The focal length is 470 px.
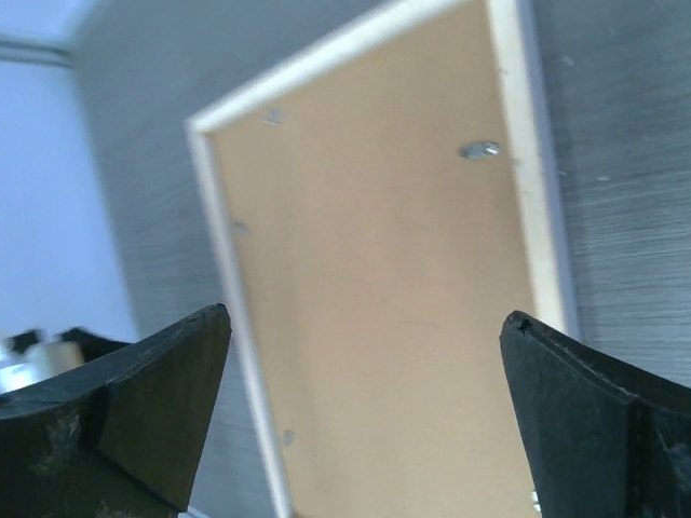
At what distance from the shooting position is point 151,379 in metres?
0.10

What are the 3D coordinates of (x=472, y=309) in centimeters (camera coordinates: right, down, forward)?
(8.4, 3.3, 30.3)

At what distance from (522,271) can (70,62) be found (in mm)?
722

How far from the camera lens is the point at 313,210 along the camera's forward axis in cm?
39.3

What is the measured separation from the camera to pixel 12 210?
0.70 m

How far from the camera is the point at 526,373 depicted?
12.3 cm

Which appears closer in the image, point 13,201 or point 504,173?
point 504,173

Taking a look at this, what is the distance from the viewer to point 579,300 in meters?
0.25

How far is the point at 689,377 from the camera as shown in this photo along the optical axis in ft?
0.72

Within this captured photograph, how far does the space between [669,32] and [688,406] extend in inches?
8.14

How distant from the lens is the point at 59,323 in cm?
73.8

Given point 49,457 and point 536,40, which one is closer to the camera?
point 49,457

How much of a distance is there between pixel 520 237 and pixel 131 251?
1.870 ft

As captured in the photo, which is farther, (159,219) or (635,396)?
(159,219)

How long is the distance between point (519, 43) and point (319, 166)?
0.587 feet

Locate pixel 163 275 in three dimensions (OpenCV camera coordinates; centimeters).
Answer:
(-23.3, 2.2, 61.4)

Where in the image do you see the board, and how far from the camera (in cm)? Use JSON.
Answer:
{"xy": [374, 270], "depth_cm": 35.7}

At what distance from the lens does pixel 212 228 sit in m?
0.51
